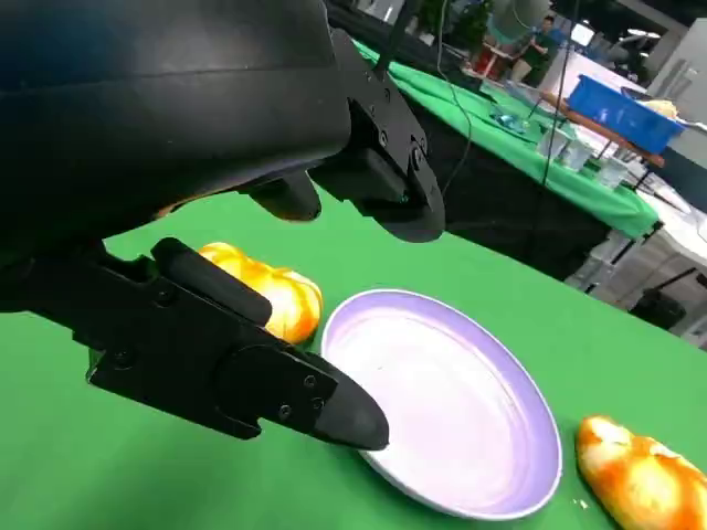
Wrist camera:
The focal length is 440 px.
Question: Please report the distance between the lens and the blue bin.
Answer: 90.9 cm

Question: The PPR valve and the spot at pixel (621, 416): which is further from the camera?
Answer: No PPR valve in view, so I can't say.

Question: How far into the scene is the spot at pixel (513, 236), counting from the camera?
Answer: 97.5 cm

